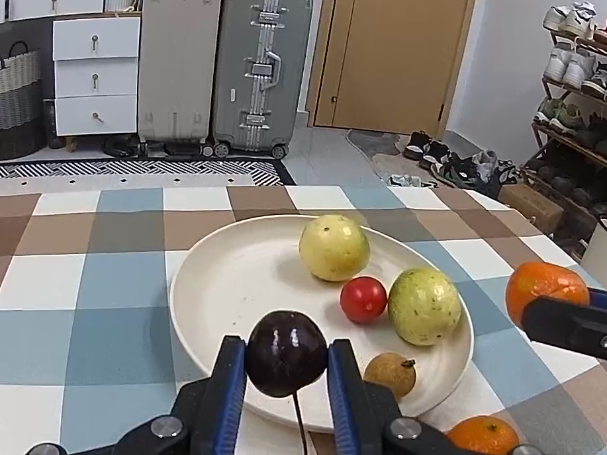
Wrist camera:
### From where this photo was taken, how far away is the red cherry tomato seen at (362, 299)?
Approximately 292 millimeters

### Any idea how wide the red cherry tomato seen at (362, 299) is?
Approximately 35 millimeters

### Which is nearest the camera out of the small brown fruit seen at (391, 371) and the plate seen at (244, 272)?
The small brown fruit

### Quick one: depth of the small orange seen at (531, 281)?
Approximately 161 millimeters

